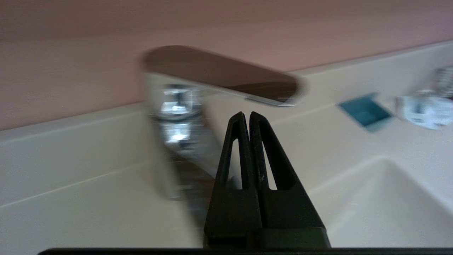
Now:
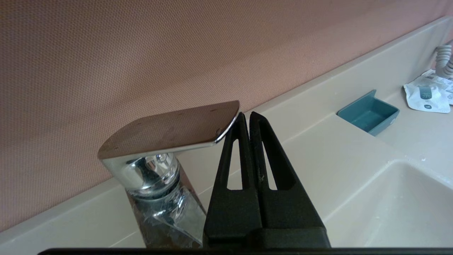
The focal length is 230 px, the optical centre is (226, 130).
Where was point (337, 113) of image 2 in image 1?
[338, 104]
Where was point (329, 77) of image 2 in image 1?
[342, 67]
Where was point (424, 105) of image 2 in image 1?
[413, 118]
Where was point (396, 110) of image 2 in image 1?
[388, 116]
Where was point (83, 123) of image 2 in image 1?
[113, 39]
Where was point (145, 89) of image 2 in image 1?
[180, 24]
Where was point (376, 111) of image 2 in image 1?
[372, 112]
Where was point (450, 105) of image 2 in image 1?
[434, 124]
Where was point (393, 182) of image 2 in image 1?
[376, 173]
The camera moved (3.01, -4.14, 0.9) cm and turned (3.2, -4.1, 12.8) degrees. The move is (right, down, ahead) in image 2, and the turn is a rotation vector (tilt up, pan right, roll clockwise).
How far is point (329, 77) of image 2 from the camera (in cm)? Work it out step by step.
In image 1: (342, 67)
Lens distortion: small
Without the rotation = (342, 67) rotated by (-3.2, 4.1, -12.8) degrees = (345, 52)
Shift in y = 52 - 77 = -25 px
Pixels from centre = 52 - 130 = -78 px
Depth = (focal length × move down - pixels from centre × move ahead) / shift = (230 × (-4.14) - (-78) × 0.9) / (-25) = (-952.2 - (-70.2)) / (-25) = -882 / (-25) = 35.3 cm
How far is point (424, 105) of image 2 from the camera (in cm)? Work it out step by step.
In image 1: (413, 118)
Lens distortion: small
Without the rotation = (413, 118) rotated by (-3.2, 4.1, -12.8) degrees = (434, 85)
Shift in y = 85 - 105 = -20 px
Pixels from centre = 85 - 130 = -45 px
Depth = (focal length × move down - pixels from centre × move ahead) / shift = (230 × (-4.14) - (-45) × 0.9) / (-20) = (-952.2 - (-40.5)) / (-20) = -911.7 / (-20) = 45.6 cm
